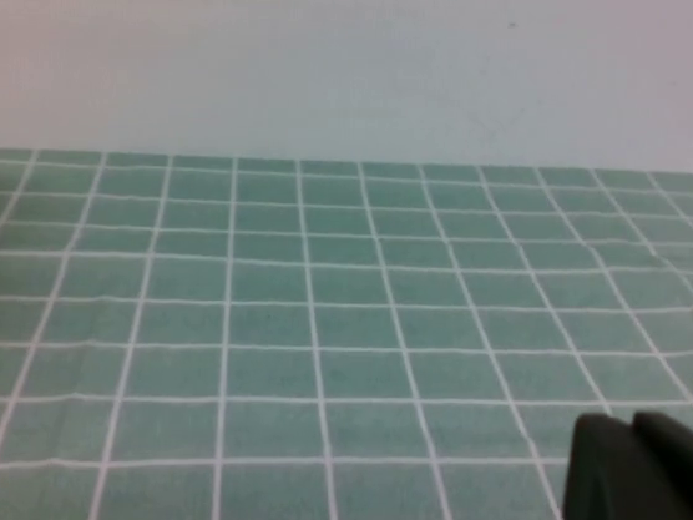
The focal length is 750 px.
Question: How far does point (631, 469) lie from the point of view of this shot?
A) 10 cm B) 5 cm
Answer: A) 10 cm

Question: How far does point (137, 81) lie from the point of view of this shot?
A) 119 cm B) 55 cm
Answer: B) 55 cm

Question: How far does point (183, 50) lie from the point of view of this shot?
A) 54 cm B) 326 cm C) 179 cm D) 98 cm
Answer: A) 54 cm

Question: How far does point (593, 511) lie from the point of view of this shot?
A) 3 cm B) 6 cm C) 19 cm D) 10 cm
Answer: D) 10 cm

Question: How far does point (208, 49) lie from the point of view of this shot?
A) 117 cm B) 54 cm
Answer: B) 54 cm

